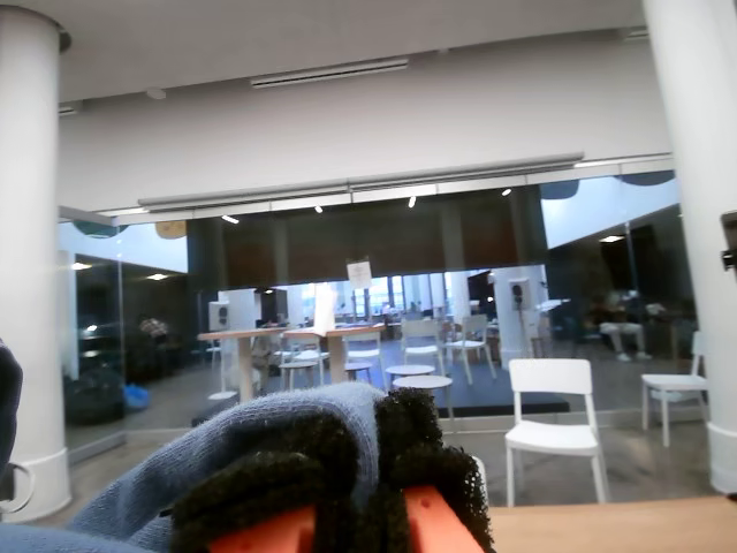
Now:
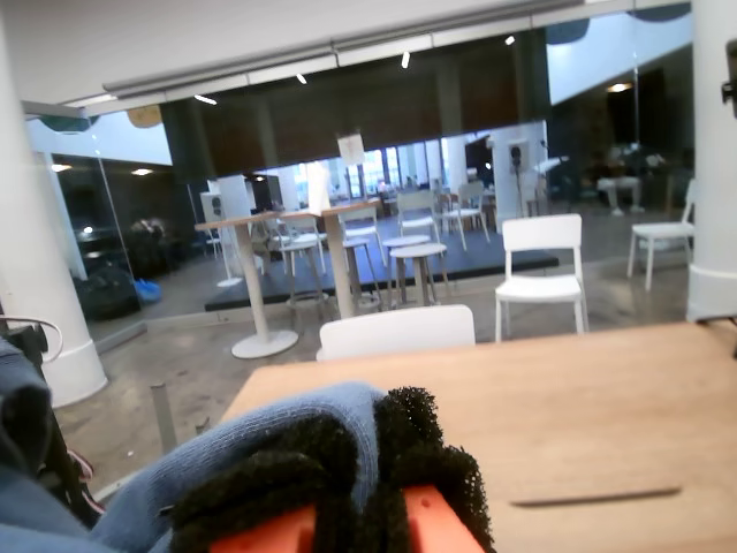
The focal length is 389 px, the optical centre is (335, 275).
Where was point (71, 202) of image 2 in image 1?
[83, 299]
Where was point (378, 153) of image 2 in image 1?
[384, 279]
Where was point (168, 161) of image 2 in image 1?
[184, 270]
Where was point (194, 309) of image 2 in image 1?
[179, 422]
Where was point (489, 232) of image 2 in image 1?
[495, 366]
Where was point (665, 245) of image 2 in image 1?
[677, 398]
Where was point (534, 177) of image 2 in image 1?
[537, 316]
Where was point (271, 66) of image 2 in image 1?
[292, 197]
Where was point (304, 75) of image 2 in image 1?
[321, 207]
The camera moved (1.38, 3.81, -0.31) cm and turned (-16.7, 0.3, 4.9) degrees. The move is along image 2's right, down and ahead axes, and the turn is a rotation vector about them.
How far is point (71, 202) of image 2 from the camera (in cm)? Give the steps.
In image 1: (83, 299)
Lens distortion: small
Without the rotation = (83, 299) rotated by (16.7, -0.3, -4.9) degrees = (74, 206)
Disparity in y = 206 - 202 = 4 px, too small to triangulate
Depth by eye ~ 312.0 cm
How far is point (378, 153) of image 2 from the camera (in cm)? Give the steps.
In image 1: (384, 279)
Lens distortion: small
Without the rotation = (384, 279) rotated by (16.7, -0.3, -4.9) degrees = (379, 158)
Disparity in y = 158 - 153 = 5 px, too small to triangulate
Depth by eye ~ 303.3 cm
